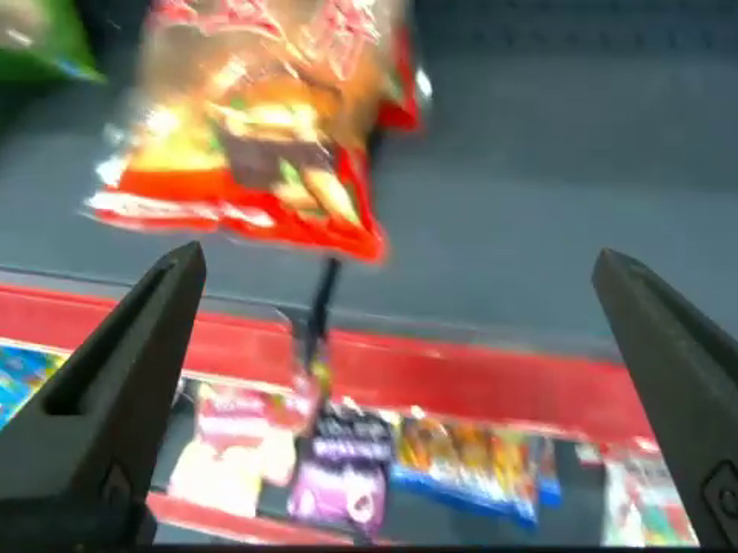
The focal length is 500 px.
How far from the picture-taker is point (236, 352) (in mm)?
261

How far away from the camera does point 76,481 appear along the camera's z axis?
2.48 inches

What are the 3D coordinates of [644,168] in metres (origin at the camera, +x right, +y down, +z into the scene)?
(0.167, -0.065, 0.302)

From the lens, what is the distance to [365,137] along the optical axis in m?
0.291

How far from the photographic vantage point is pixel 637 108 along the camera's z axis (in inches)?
13.57

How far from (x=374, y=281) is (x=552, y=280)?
0.288 feet

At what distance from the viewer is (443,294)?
0.243m

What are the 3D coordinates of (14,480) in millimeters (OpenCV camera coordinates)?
(-45, 26, 62)

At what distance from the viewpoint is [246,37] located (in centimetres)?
25.9

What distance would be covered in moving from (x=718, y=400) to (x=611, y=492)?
51.3 centimetres

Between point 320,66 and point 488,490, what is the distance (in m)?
0.436

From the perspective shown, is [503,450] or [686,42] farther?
[503,450]

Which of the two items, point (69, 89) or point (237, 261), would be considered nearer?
point (237, 261)

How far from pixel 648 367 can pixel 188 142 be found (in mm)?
243

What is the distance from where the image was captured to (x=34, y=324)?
0.275 metres

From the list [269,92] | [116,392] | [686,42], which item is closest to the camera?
[116,392]

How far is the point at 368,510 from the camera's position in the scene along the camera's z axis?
526mm

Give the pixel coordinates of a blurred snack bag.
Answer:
(259,139)
